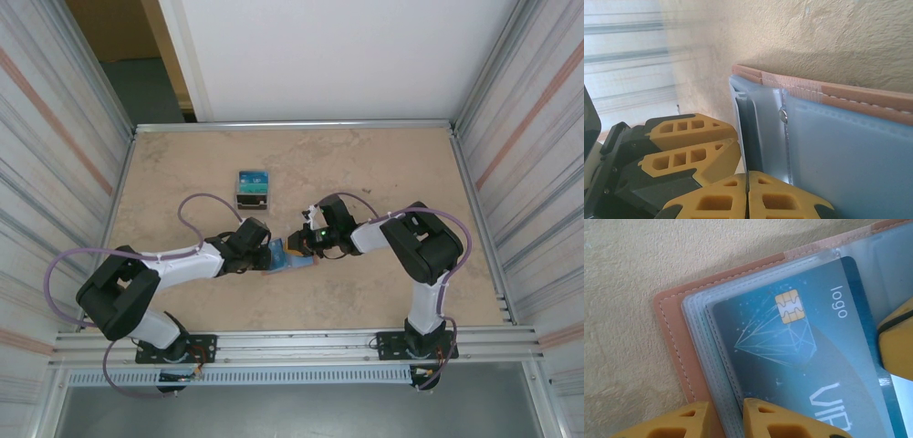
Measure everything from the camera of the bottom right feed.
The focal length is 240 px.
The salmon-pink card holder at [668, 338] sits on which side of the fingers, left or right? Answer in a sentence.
To center on the salmon-pink card holder at [668, 338], the arm must translate left.
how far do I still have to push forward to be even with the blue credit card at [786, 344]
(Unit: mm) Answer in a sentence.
The axial distance from the jaws to the blue credit card at [786, 344] is 10 mm.
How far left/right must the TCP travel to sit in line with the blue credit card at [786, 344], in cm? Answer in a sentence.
To be in line with the blue credit card at [786, 344], the fingertips should slide 2.4 cm right.
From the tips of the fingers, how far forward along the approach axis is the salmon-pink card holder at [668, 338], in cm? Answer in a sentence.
Projected onto the approach axis, the distance from the fingertips to the salmon-pink card holder at [668, 338] comes to 1.5 cm.
